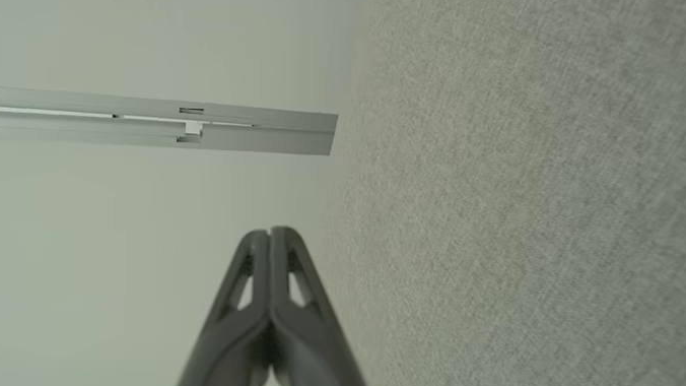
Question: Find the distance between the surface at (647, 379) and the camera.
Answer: About 160 millimetres

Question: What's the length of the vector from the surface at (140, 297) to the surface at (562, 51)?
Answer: About 624 millimetres

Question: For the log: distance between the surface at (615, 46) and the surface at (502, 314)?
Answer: About 108 millimetres

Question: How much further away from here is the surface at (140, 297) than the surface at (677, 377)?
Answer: About 514 millimetres

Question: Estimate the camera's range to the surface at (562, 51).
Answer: About 199 millimetres

